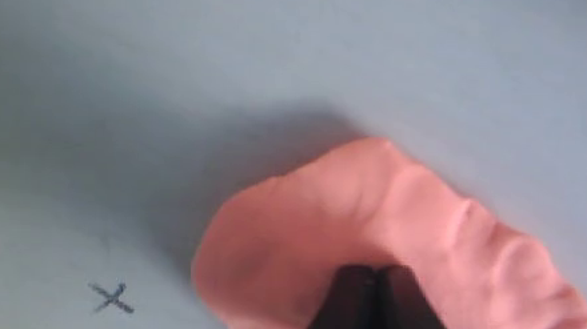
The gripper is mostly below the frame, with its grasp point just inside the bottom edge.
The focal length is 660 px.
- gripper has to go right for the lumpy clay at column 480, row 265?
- yes
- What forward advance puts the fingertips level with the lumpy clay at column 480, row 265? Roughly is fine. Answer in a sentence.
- The lumpy clay at column 480, row 265 lies ahead of the gripper tips, along the gripper axis, by 1 centimeter.
